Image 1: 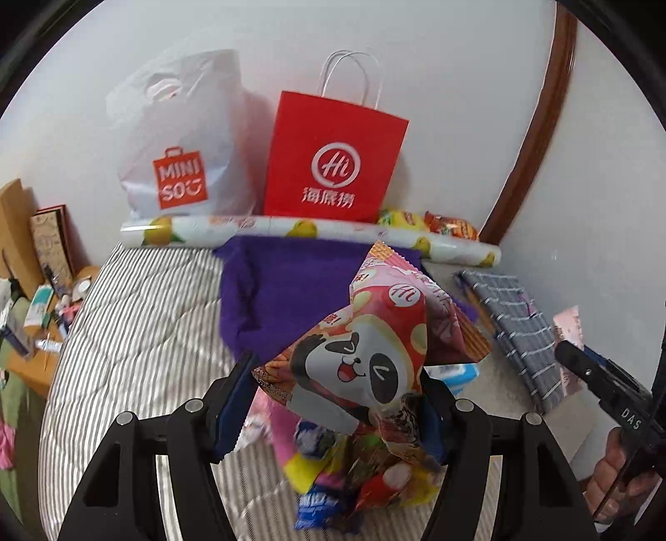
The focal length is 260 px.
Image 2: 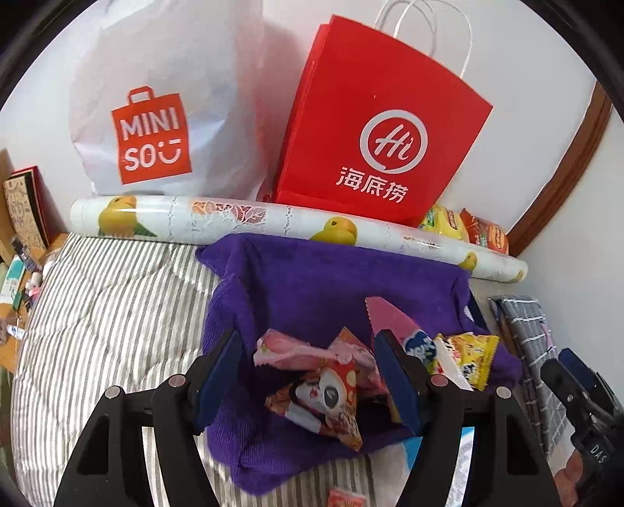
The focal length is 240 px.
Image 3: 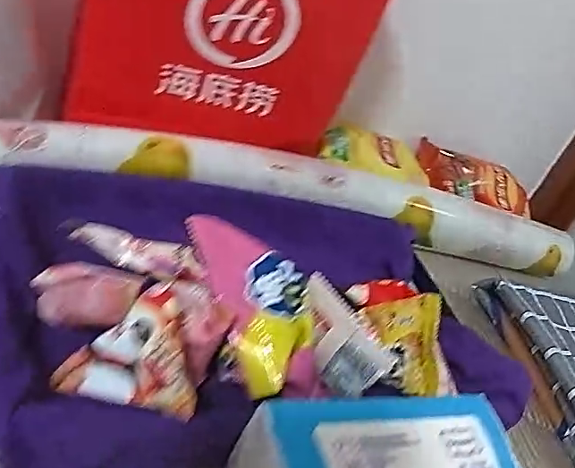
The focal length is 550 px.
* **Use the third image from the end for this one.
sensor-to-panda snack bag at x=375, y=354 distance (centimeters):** 8
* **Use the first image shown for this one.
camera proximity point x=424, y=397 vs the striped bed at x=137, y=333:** point x=424, y=397
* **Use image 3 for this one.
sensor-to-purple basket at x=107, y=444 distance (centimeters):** 21
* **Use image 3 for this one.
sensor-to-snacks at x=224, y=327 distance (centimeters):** 27
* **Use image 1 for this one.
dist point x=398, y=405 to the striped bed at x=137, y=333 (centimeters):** 32
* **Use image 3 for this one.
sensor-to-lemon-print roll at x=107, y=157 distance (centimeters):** 37
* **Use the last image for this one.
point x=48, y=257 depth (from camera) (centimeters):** 32
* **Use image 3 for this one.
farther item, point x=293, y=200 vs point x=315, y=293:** point x=293, y=200
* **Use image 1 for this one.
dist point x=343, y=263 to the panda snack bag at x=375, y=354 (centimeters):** 38
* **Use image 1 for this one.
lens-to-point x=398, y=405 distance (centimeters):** 8
